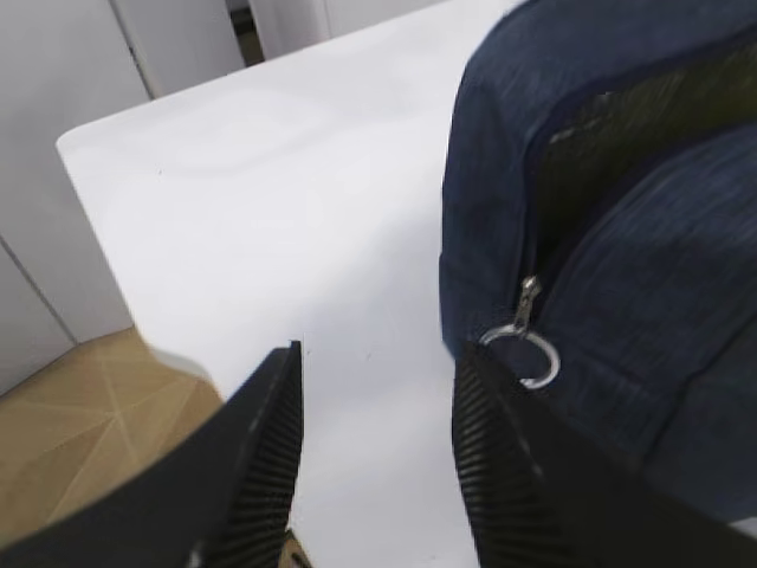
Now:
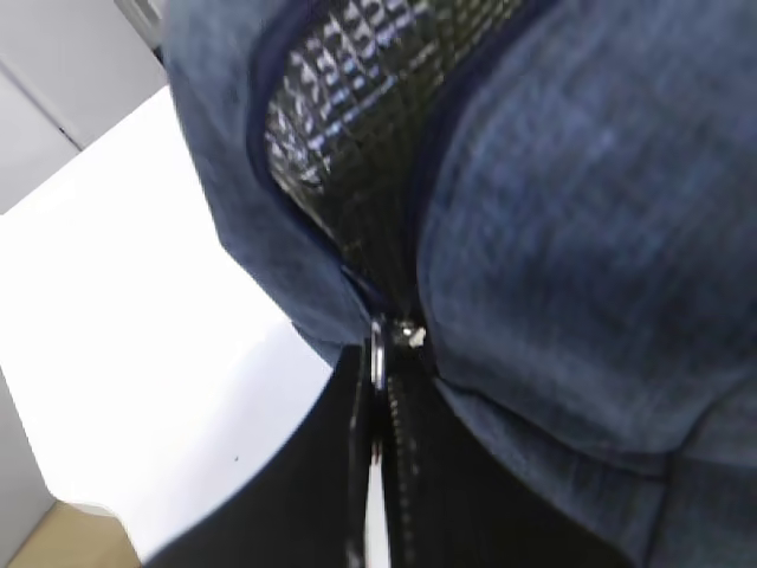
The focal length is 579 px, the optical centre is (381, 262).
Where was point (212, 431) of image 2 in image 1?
[287, 339]
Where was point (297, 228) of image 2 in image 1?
[517, 190]
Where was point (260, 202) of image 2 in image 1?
[503, 170]
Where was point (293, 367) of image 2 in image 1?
[362, 312]
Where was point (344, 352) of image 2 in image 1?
on the gripper
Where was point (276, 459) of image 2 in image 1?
on the gripper
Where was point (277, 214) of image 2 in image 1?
[509, 179]
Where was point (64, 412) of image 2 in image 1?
[153, 293]
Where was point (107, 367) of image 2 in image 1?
[195, 270]
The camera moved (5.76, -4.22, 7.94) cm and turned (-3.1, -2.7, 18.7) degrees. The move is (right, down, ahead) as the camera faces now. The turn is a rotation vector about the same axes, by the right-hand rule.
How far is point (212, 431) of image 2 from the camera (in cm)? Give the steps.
In image 1: (287, 339)
Lens distortion: small
Without the rotation = (287, 339) rotated by (3.1, 2.7, -18.7) degrees = (339, 329)
Parallax in x = 339 - 212 = 127 px
Pixels from centre = 339 - 381 = -42 px
Depth = (focal length × move right - pixels from centre × move ahead) / parallax = (579 × 5.76 - (-42) × 7.94) / 127 = (3335.04 - (-333.48)) / 127 = 3668.52 / 127 = 28.9 cm
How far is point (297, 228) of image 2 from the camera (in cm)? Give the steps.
In image 1: (517, 190)
Lens distortion: small
Without the rotation = (517, 190) rotated by (3.1, 2.7, -18.7) degrees = (511, 112)
Parallax in x = 511 - 297 = 214 px
Pixels from centre = 511 - 381 = 130 px
Depth = (focal length × move right - pixels from centre × move ahead) / parallax = (579 × 5.76 - 130 × 7.94) / 214 = (3335.04 - 1032.2) / 214 = 2302.84 / 214 = 10.8 cm
